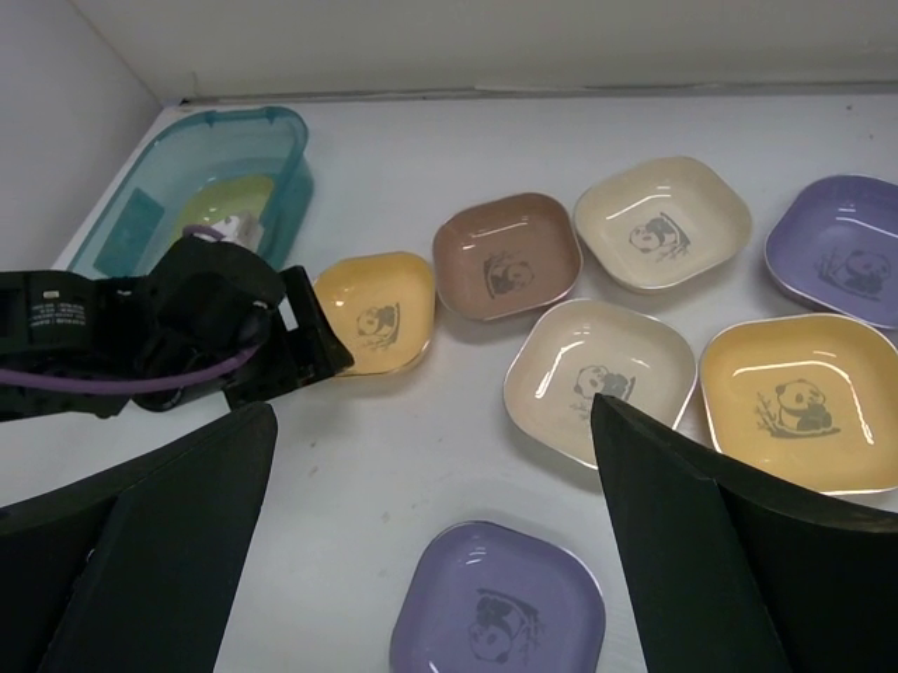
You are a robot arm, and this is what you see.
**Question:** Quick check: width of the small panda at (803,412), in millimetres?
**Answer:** About 34 mm

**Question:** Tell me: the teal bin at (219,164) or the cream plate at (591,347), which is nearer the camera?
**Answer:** The cream plate

